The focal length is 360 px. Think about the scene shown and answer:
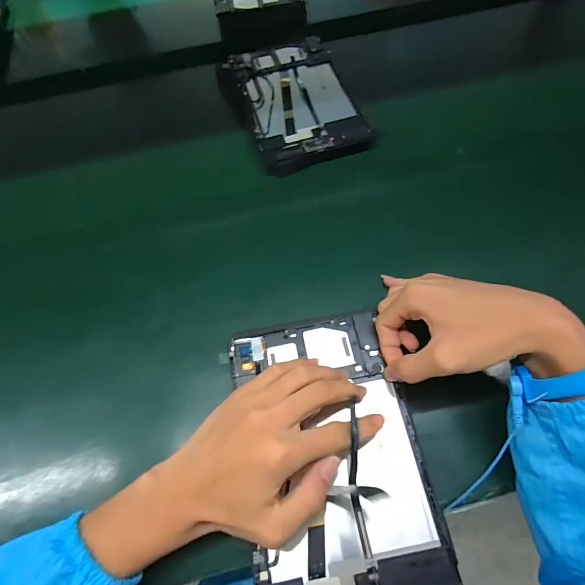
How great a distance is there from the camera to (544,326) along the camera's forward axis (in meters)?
0.249

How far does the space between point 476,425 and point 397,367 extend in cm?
10.2

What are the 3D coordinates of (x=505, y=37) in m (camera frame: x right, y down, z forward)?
(0.617, -0.740, 1.041)

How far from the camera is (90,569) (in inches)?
9.49

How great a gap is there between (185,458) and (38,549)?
0.107 meters

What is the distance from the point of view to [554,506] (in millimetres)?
264

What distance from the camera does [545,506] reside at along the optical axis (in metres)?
0.268

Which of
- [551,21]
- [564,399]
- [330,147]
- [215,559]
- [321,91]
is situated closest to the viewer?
[564,399]

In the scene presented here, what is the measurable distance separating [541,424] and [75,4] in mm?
1357

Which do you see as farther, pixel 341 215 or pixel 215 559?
pixel 341 215

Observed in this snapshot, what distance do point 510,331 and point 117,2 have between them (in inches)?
52.69

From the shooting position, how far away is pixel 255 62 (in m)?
0.555

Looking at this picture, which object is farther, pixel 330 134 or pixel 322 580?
pixel 330 134

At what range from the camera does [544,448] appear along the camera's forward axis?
271 millimetres

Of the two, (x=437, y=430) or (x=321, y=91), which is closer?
(x=437, y=430)

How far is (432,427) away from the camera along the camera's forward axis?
0.328m

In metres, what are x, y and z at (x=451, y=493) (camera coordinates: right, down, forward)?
(0.135, 0.170, 0.304)

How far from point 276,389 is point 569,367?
0.684ft

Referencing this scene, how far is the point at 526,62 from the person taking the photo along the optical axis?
1.074 meters

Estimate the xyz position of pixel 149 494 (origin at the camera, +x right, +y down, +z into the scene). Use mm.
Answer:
(-104, 148, 263)

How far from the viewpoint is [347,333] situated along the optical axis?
351 mm

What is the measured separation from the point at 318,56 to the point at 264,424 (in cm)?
54.5

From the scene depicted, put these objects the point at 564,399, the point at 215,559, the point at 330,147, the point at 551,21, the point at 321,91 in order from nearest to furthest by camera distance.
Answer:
1. the point at 564,399
2. the point at 215,559
3. the point at 330,147
4. the point at 321,91
5. the point at 551,21
